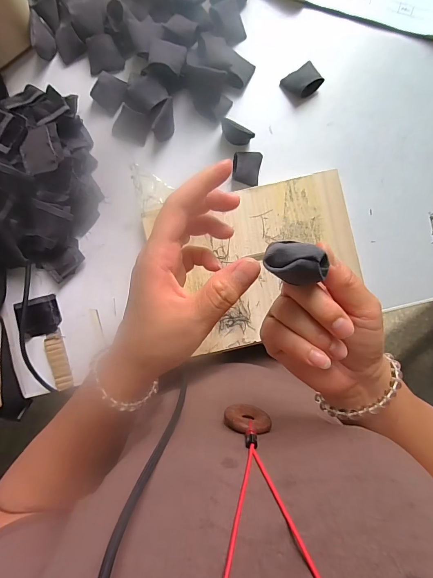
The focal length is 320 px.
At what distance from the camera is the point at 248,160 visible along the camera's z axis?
398 millimetres

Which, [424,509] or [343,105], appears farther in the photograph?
[343,105]

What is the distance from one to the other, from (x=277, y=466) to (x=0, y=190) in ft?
1.247

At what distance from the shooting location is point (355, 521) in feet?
0.590

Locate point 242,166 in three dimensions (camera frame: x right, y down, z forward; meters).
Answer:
(0.032, -0.151, 0.391)

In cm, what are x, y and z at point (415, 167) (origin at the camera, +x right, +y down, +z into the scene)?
(25.8, -15.7, 41.3)

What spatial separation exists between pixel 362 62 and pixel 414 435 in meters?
0.444

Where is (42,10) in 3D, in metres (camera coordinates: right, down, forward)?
(-0.213, -0.341, 0.389)

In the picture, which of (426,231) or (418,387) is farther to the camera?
(418,387)

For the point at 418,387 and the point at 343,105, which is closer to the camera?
the point at 343,105

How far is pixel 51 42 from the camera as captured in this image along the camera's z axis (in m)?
0.399

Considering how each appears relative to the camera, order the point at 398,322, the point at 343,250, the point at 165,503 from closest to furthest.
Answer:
1. the point at 165,503
2. the point at 343,250
3. the point at 398,322

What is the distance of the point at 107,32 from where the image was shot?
0.401 meters

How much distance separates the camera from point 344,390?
22.9cm

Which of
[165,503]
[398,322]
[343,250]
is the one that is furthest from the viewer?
[398,322]

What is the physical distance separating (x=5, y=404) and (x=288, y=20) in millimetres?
618

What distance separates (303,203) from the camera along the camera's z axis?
0.393 metres

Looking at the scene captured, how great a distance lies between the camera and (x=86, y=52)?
1.332ft

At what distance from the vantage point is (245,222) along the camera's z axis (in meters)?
0.393

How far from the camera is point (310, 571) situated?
0.530 feet

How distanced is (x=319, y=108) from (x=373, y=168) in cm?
10.5

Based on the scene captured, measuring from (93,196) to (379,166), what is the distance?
1.211 feet

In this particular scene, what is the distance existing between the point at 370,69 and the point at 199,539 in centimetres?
53.0
